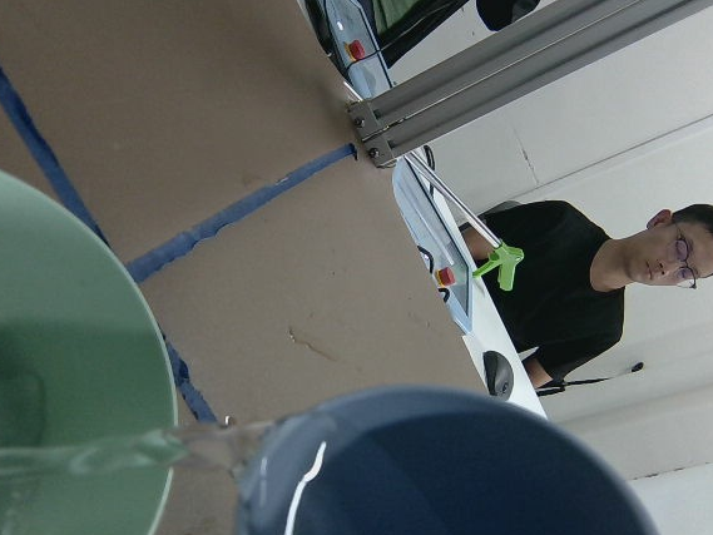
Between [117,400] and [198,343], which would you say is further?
[198,343]

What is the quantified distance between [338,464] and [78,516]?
3.20 inches

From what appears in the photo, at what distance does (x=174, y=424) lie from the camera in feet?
0.576

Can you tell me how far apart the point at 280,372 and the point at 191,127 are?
14.6 centimetres

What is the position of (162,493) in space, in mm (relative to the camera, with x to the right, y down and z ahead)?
(-54, 63, 162)

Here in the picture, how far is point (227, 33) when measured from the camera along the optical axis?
41.4 cm

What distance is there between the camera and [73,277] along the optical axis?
6.97 inches

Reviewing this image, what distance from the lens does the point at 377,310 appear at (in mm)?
471

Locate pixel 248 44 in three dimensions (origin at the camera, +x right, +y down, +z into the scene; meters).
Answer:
(-0.081, -0.167, 0.439)

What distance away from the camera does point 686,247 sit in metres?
1.379

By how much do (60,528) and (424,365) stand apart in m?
0.385

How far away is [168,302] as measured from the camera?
26.0 centimetres

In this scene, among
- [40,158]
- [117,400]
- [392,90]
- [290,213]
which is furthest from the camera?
[392,90]

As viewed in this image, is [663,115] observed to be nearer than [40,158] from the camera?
No

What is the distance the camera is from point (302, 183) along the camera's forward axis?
432mm

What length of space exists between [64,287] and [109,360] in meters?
0.026

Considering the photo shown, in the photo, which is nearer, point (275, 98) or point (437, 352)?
point (275, 98)

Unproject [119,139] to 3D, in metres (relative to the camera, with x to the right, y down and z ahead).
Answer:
(-0.110, -0.059, 0.272)

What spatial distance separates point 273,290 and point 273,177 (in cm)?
9.2

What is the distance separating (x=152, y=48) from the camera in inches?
12.78

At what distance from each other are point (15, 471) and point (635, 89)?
2.509 meters

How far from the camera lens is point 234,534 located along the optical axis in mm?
237

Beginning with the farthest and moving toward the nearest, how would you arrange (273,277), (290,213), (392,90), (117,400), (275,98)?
(392,90) → (275,98) → (290,213) → (273,277) → (117,400)
